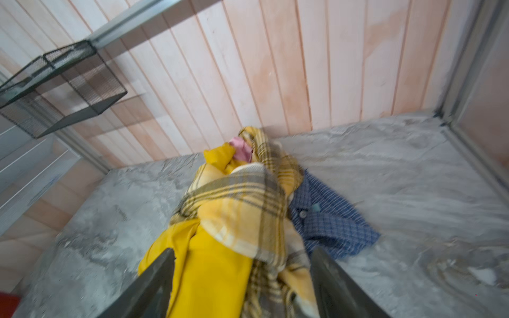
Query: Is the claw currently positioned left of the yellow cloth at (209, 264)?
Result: No.
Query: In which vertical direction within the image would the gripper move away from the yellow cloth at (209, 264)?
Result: Up.
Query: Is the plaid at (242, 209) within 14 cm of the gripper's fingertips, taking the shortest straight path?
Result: Yes.
